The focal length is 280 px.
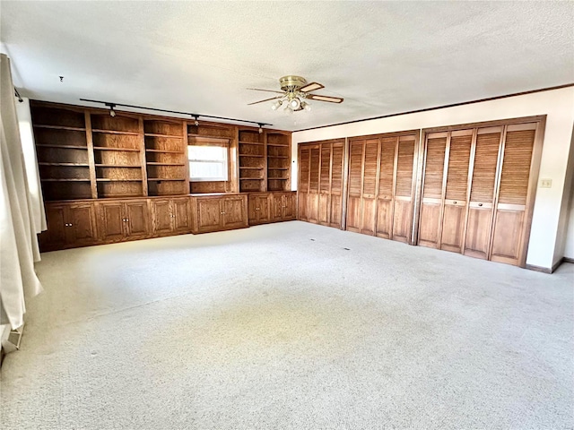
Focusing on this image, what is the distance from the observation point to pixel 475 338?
2.41 metres

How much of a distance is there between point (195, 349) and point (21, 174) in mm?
2118

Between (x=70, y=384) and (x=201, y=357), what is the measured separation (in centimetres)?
83

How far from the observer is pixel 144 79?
361cm

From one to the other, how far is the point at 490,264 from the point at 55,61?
6.40 meters

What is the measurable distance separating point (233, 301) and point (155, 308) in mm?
795

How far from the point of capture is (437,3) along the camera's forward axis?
1977 millimetres

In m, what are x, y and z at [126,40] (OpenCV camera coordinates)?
(-1.49, -1.61, 2.57)

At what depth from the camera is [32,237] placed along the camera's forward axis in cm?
278

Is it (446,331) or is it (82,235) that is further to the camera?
(82,235)

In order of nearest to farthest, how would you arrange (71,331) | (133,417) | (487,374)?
1. (133,417)
2. (487,374)
3. (71,331)

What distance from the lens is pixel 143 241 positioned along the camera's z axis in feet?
18.6

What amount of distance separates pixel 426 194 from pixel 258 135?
460 centimetres

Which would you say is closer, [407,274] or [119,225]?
[407,274]

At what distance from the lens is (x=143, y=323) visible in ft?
8.51

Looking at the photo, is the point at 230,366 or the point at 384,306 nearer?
the point at 230,366

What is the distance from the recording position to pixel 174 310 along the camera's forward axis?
9.34 ft

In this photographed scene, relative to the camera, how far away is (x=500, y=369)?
6.68ft

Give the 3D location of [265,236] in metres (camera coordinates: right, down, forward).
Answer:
(-0.48, 0.48, 6.08)

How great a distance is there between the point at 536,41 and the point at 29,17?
431 centimetres

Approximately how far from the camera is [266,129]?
25.2 ft

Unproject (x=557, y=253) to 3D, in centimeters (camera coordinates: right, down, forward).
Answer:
(410, 58, 422)

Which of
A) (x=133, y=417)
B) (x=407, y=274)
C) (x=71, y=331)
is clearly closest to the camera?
(x=133, y=417)
